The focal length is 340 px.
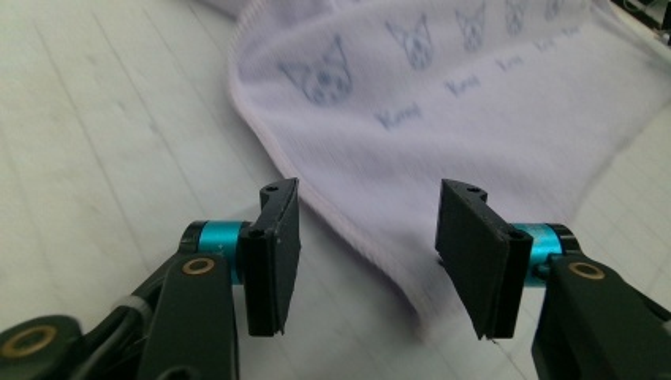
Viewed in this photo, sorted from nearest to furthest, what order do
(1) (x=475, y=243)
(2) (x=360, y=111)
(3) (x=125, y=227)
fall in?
1. (1) (x=475, y=243)
2. (3) (x=125, y=227)
3. (2) (x=360, y=111)

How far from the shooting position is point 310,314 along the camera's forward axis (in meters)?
0.101

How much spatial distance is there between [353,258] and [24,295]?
8.6 cm

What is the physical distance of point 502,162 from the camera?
5.88 inches

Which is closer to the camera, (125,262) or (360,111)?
(125,262)

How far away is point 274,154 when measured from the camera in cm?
10.8

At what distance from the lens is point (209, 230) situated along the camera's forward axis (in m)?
0.076

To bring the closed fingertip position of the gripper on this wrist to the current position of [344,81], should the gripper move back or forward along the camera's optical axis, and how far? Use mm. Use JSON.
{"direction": "forward", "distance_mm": 29}

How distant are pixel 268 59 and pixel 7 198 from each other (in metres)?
0.092

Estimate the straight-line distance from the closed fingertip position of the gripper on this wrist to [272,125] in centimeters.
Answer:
4.2

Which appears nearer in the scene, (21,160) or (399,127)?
(21,160)

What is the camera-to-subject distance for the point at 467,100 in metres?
0.172

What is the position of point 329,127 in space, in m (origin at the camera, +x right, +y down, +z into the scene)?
(-0.002, -0.023, 0.124)

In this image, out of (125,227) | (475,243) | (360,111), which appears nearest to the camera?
(475,243)

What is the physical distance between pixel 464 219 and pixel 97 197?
0.104 m

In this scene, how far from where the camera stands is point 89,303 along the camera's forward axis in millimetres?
86

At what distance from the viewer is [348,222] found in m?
0.100

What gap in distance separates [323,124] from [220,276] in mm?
74

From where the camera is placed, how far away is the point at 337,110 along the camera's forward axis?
5.31 inches

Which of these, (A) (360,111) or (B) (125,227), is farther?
(A) (360,111)

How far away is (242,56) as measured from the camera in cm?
13.0

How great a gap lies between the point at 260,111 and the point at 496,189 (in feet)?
0.323

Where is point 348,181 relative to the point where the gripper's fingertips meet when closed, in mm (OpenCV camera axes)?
(-5, -10, -1)

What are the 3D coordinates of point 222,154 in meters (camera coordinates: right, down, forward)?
(-0.040, -0.013, 0.122)

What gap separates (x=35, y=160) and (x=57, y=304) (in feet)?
0.151

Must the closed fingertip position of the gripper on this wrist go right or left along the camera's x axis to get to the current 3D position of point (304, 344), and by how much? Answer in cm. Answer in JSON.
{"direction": "left", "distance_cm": 1.8}

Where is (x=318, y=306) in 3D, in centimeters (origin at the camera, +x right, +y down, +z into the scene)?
(-0.5, 3.5, 10.3)
